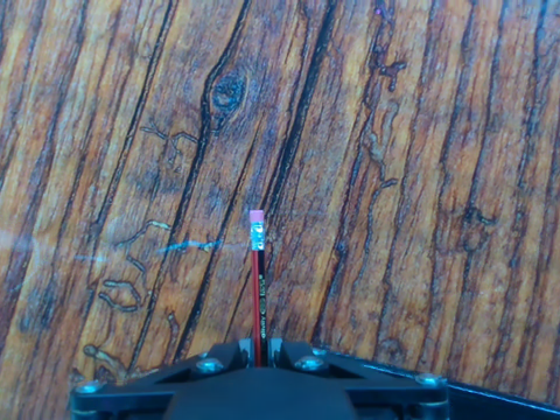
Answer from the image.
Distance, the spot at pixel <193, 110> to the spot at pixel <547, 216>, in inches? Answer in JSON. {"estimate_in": 8.9}
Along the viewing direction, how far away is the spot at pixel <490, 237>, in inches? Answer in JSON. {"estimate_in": 12.8}
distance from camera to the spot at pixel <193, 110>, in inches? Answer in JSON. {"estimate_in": 12.8}
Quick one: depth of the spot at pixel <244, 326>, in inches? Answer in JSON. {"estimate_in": 12.7}
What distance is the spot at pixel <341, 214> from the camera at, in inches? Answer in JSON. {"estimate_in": 12.8}
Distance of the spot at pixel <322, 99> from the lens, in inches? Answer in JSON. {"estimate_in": 12.9}
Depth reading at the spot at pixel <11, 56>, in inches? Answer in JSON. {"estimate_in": 12.8}
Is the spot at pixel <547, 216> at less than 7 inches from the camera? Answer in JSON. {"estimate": false}
